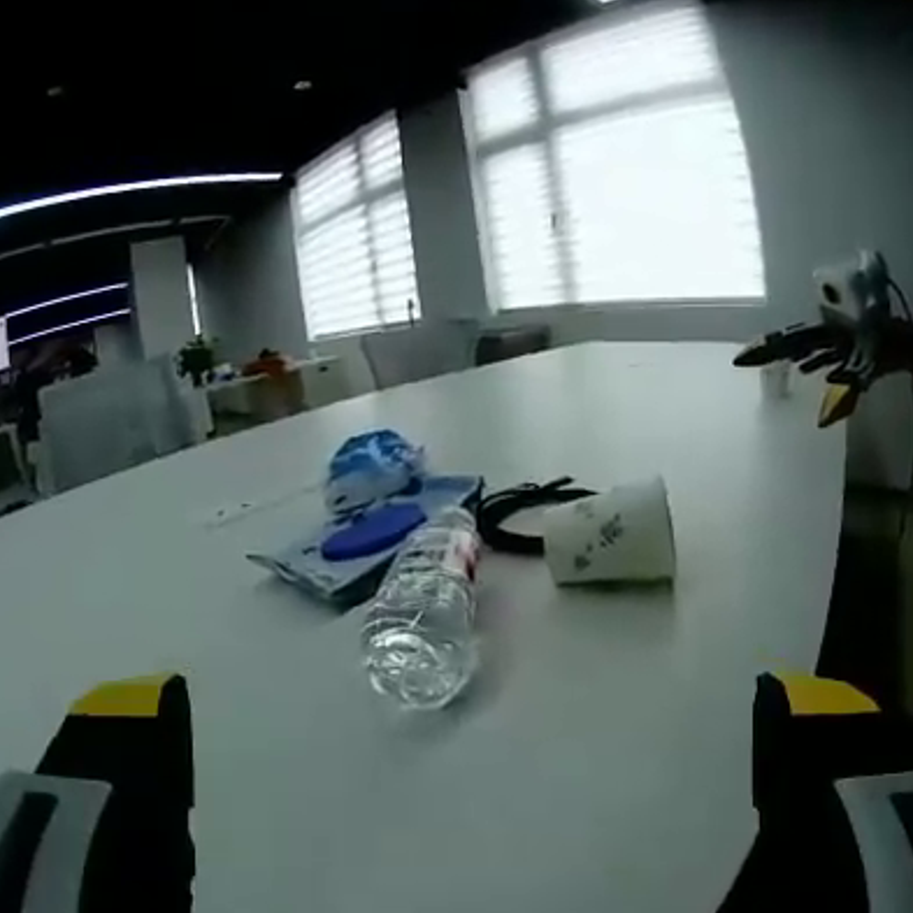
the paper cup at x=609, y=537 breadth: 6 centimetres
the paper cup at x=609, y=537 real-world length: 8 centimetres
